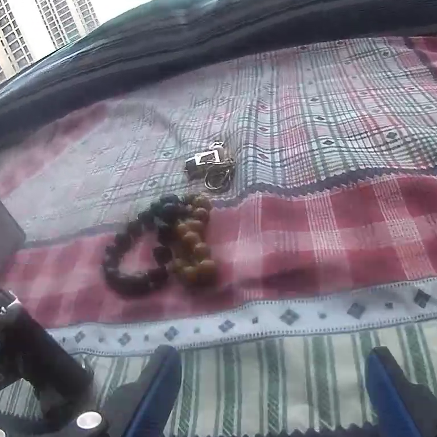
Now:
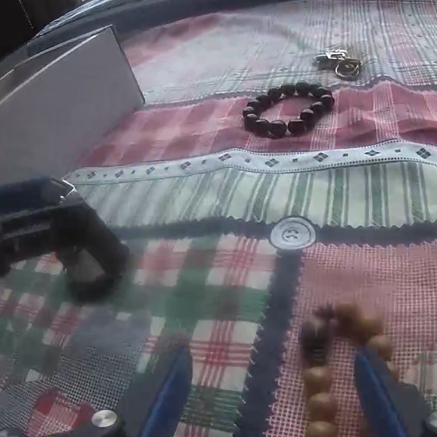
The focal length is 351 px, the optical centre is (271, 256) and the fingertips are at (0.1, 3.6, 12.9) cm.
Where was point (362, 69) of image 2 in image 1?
[234, 173]
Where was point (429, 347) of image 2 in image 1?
out of view
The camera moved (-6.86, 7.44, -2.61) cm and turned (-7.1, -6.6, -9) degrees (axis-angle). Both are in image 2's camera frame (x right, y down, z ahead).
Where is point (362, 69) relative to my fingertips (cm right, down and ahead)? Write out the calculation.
Same point in image 1: (234, 173)
Lens distortion: too large to triangulate
Depth ≈ 28.0 cm
Right of the camera ≈ 8.3 cm
Down from the camera ≈ -17.2 cm
From the fingertips = (right, down, depth) − fingertips = (8.3, -17.2, 28.0) − (0.1, 3.6, 12.9) = (8.2, -20.8, 15.1) cm
Would closing now pinch that exact spot? no
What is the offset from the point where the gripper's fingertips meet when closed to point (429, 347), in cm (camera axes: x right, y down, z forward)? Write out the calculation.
Same point in image 1: out of view, so can't triangulate
Depth ≈ 12.8 cm
Right of the camera ≈ 6.4 cm
Down from the camera ≈ 3.7 cm
From the fingertips = (right, down, depth) − fingertips = (6.4, 3.7, 12.8) − (0.1, 3.6, 12.9) = (6.3, 0.1, -0.1) cm
Would closing now pinch that exact spot? no
